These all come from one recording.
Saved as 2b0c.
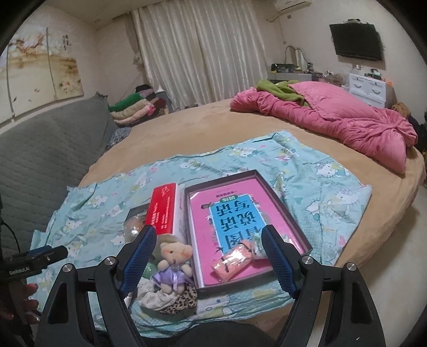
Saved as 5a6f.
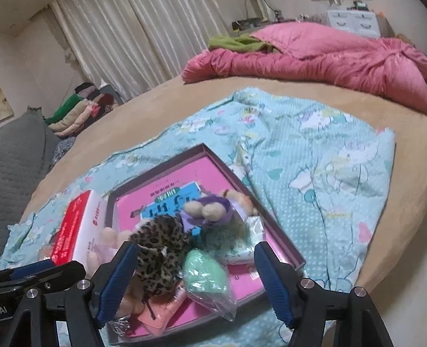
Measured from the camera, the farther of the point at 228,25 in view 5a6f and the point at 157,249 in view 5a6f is the point at 228,25 in view 5a6f.
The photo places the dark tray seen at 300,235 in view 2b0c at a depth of 28.8cm.
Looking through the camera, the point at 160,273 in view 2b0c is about 25.8cm away.
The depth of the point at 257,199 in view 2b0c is 42.3cm.
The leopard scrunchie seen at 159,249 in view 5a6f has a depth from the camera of 17.2cm.
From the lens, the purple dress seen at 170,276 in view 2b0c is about 24.7cm away.
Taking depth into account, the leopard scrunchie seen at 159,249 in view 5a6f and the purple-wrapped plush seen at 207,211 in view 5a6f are 6.0cm apart.
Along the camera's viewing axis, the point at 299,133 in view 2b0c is 70.6cm out.
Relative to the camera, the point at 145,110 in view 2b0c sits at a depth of 174.4cm.
